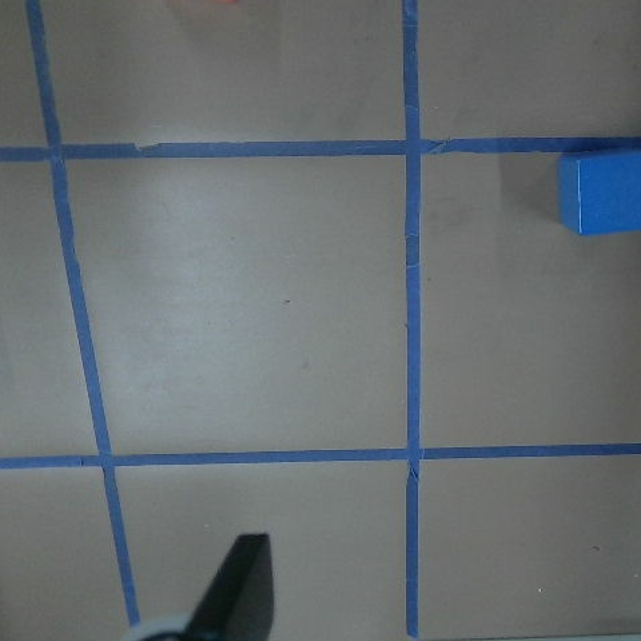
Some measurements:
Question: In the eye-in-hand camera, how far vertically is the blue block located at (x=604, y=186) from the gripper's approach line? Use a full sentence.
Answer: Measured in the wrist cam image, the blue block located at (x=604, y=186)'s vertical distance from the end effector's aim line is 11.6 centimetres up.

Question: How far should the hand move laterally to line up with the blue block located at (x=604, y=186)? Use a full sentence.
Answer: Measured sideways from the fingers, the position of the blue block located at (x=604, y=186) is 11.0 centimetres right.

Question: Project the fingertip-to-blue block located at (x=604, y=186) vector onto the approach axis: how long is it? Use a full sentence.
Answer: The approach depth from the fingertips to the blue block located at (x=604, y=186) is about 24.6 centimetres.

